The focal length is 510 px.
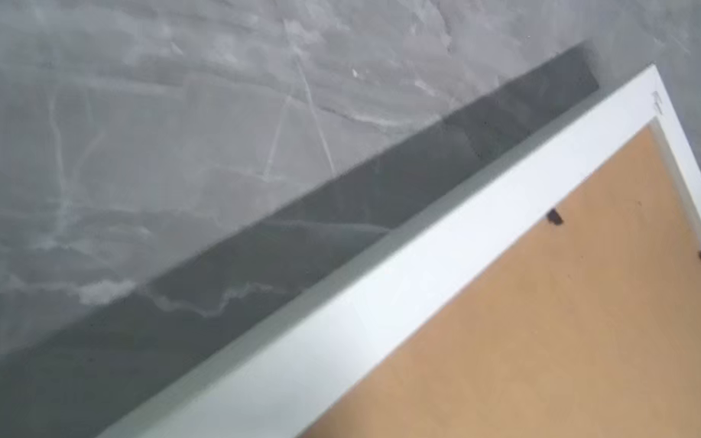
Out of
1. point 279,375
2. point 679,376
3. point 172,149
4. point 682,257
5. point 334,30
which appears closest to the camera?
point 279,375

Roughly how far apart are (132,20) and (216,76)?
22mm

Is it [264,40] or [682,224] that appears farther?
[682,224]

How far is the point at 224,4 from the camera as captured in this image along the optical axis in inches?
5.26

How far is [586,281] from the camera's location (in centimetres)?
16.7

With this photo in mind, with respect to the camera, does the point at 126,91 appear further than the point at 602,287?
No

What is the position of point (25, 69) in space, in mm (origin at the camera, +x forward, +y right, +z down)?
(106, -67, -29)

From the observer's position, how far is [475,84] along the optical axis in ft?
0.594

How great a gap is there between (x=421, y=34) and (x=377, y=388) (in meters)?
0.111

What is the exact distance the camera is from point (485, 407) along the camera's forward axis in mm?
129

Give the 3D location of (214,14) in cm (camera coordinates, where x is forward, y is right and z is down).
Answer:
(13.2, -3.5, -4.9)

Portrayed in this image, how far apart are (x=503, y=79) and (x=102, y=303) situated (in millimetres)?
152

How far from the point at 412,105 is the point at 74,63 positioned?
94 mm

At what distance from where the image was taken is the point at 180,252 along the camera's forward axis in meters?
0.115

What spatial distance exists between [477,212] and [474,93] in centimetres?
6.1

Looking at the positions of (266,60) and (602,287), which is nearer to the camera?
(266,60)

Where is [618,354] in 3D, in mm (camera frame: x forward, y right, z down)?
(169, 89, 42)

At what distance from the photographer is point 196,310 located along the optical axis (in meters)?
0.115

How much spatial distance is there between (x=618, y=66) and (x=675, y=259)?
0.088 metres

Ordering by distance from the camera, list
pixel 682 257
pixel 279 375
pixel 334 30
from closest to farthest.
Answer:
pixel 279 375 → pixel 334 30 → pixel 682 257

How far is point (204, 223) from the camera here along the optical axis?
11.9 cm

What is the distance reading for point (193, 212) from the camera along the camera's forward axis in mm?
118

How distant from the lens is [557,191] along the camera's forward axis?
16.2 centimetres
